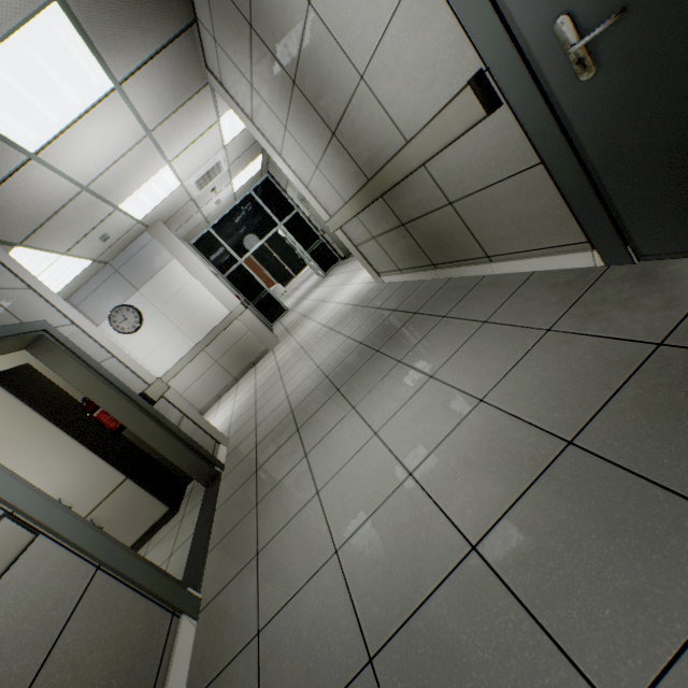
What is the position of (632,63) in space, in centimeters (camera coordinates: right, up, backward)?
(95, 92, -114)

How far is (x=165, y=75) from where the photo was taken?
3.55 meters

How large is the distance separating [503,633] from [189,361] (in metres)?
7.08

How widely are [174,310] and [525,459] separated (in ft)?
22.9

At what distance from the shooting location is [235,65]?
11.1 ft

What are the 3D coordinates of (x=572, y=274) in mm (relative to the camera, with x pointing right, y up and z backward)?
(1294, 393, -1948)

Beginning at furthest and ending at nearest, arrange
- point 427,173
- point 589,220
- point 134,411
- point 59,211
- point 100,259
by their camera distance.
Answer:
1. point 100,259
2. point 59,211
3. point 134,411
4. point 427,173
5. point 589,220

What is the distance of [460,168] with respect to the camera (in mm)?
2109

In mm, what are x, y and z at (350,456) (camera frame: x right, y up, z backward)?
(43, -698, -2139)

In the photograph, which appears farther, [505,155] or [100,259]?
[100,259]

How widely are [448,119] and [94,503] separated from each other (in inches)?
172

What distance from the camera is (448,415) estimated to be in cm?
179

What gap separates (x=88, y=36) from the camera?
102 inches

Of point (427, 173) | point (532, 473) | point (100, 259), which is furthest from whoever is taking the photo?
point (100, 259)

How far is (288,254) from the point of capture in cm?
2327

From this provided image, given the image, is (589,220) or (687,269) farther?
(589,220)

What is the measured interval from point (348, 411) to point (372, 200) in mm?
1950

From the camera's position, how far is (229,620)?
1.78 metres

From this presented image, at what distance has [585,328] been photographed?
5.17 feet

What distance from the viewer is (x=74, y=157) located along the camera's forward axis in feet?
11.6

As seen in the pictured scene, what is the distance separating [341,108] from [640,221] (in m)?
2.11

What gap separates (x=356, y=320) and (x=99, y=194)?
12.0ft

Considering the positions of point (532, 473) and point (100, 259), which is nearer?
point (532, 473)
